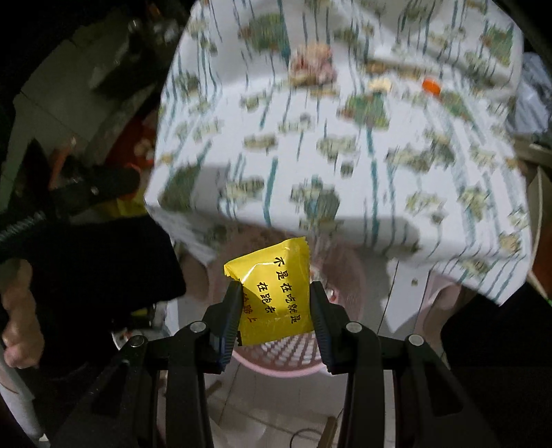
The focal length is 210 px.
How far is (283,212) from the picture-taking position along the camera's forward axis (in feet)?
0.667

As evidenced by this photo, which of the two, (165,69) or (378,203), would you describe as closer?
(378,203)

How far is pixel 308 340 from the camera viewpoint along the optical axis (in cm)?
38.0

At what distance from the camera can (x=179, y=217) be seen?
1.055ft

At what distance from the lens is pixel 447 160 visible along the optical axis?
0.556 ft

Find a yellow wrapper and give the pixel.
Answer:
(276,296)

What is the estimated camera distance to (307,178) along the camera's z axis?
20.7cm

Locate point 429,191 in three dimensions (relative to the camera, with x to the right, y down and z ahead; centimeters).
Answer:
(15.3, -4.1, 16.8)

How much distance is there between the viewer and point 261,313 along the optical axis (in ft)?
0.382

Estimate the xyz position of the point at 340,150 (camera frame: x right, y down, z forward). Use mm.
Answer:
(69, -88, 207)

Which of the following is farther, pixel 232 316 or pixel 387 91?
pixel 387 91

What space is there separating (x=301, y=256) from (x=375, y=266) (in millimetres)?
423

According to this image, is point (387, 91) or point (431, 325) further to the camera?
point (431, 325)

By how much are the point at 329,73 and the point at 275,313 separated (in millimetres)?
303

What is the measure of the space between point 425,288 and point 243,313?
49.5 cm

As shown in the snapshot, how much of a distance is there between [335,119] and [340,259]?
0.223 meters

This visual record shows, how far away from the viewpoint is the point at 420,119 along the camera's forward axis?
7.60 inches

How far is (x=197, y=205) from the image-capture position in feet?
0.773
